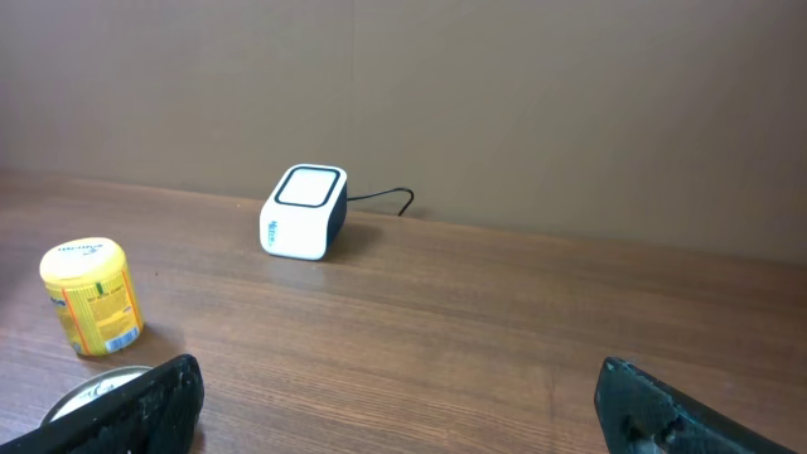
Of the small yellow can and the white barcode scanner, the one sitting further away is the white barcode scanner.
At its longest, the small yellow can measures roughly 3.9 inches.
